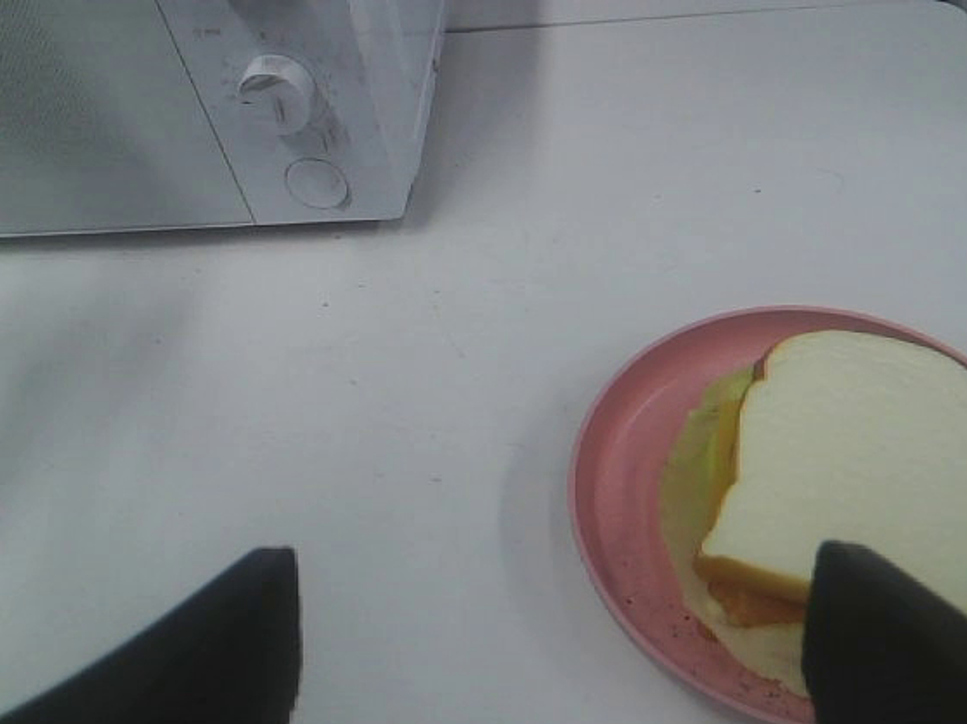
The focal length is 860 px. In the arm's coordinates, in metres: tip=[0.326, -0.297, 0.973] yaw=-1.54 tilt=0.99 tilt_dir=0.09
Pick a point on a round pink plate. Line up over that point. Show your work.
Round pink plate: at (609, 452)
Where the gripper would land: below the picture
Error right in the picture ≈ 0.014 m
Error up in the picture ≈ 0.168 m
Picture right, in the arm's axes = (cos(yaw), sin(yaw)) = (cos(-1.54), sin(-1.54)) = (0.031, -1.000)
Picture up, in the arm's axes = (-sin(yaw), cos(yaw)) = (1.000, 0.031)
Move = error right × picture right + error up × picture up = 0.014 × (0.031, -1.000) + 0.168 × (1.000, 0.031) = (0.168, -0.009) m
Goal = tip + move = (0.326, -0.297) + (0.168, -0.009) = (0.494, -0.306) m
Length of the move = √(0.168² + (-0.009)²) = 0.168 m
Lined up to begin with (within 0.02 m)? 0.168 ≥ 0.02, so no
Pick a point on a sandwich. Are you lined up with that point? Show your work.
Sandwich: at (865, 466)
Where the gripper would land: below the picture
Error right in the picture ≈ 0.115 m
Error up in the picture ≈ 0.131 m
Picture right, in the arm's axes = (cos(yaw), sin(yaw)) = (cos(-1.54), sin(-1.54)) = (0.031, -1.000)
Picture up, in the arm's axes = (-sin(yaw), cos(yaw)) = (1.000, 0.031)
Move = error right × picture right + error up × picture up = 0.115 × (0.031, -1.000) + 0.131 × (1.000, 0.031) = (0.135, -0.111) m
Goal = tip + move = (0.326, -0.297) + (0.135, -0.111) = (0.461, -0.408) m
Length of the move = √(0.135² + (-0.111)²) = 0.175 m
Lined up (within 0.02 m)? 0.175 ≥ 0.02, so no
